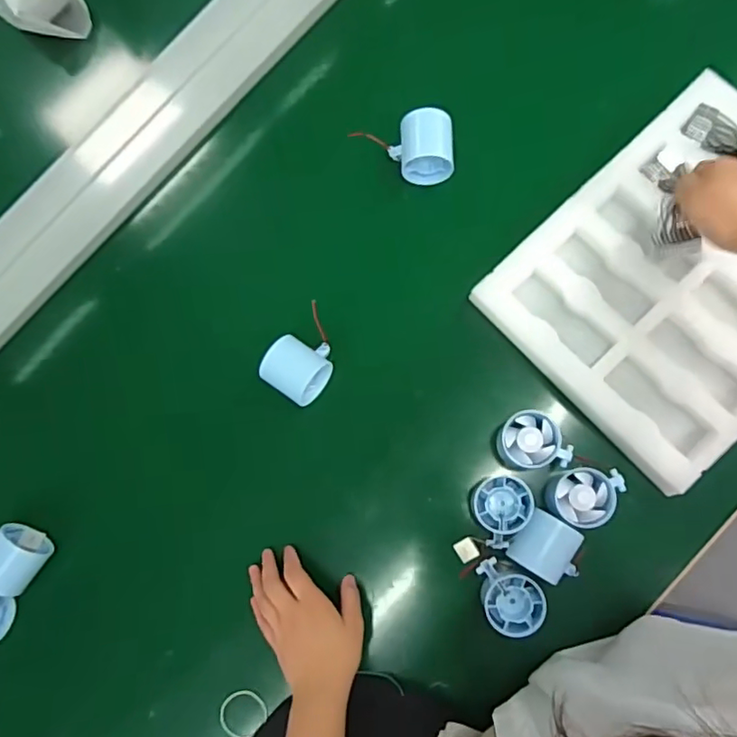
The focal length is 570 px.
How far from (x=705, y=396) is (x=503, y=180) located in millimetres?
1443

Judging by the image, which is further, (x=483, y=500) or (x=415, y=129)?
(x=415, y=129)

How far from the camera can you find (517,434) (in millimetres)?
524

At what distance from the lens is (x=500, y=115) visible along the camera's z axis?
1.838m

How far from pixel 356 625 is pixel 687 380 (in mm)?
389

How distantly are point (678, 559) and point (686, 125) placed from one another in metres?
0.444

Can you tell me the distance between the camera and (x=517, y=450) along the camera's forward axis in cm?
52.1

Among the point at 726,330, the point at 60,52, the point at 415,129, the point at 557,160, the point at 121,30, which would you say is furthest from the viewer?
the point at 557,160

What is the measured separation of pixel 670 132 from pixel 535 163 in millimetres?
1316

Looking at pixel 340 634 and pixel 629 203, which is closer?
pixel 340 634

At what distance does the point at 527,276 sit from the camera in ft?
1.898

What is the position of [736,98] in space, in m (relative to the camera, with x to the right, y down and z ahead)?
(0.370, -0.264, 0.579)

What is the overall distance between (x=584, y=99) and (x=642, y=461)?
151.5cm

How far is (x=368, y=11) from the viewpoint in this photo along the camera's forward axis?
160.1 centimetres

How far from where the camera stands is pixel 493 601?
1.611ft

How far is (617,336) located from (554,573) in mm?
237

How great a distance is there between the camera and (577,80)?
1722 mm

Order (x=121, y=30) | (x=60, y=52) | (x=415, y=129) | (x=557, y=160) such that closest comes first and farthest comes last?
(x=415, y=129), (x=60, y=52), (x=121, y=30), (x=557, y=160)

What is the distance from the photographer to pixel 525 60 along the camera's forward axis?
5.892ft

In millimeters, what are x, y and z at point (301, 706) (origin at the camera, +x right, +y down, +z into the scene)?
(-56, 289, 454)

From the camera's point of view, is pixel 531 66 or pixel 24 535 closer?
pixel 24 535

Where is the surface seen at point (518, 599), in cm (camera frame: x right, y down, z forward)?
(14.2, 21.7, 49.8)

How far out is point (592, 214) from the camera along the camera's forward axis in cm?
57.9
